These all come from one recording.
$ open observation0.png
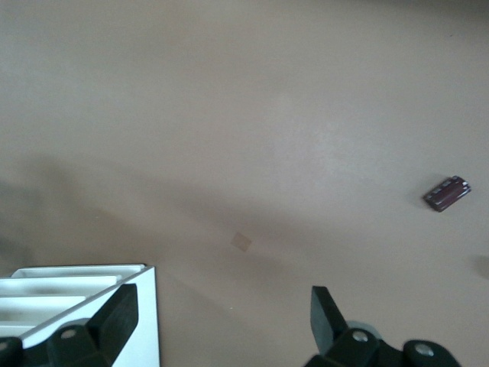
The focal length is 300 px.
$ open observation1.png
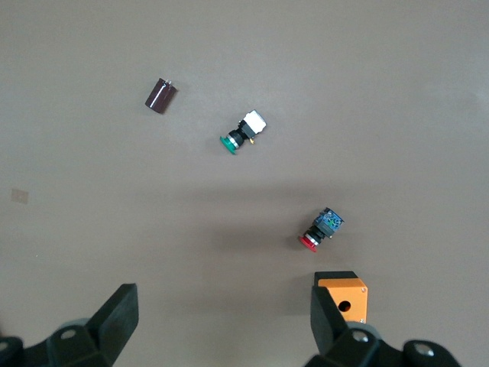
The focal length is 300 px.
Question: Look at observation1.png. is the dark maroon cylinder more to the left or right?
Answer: Left.

